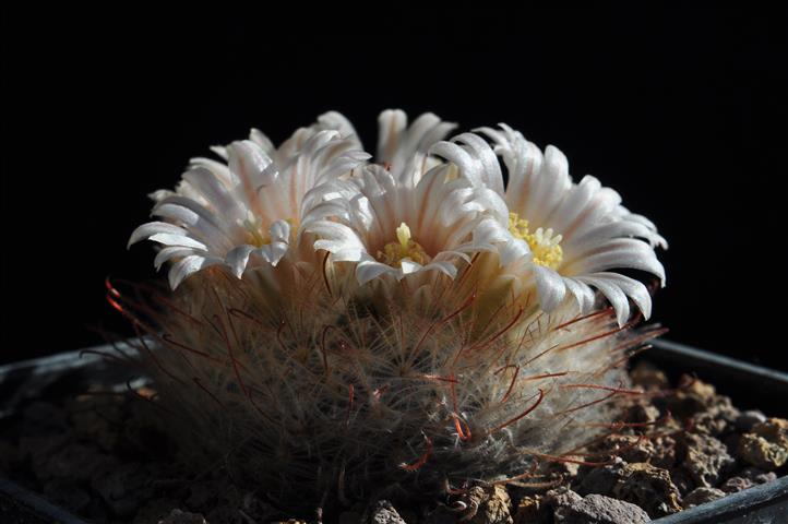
- 3D distance between the pebble at (647, 489) and the surface at (532, 399): 1.4 cm
- the white flower at (249, 200) / the surface at (416, 336) distance: 2.2 cm
- the yellow flower center at (538, 241) observed depth: 15.1 cm
- lens-to-white flower at (249, 200) distance: 15.1 cm
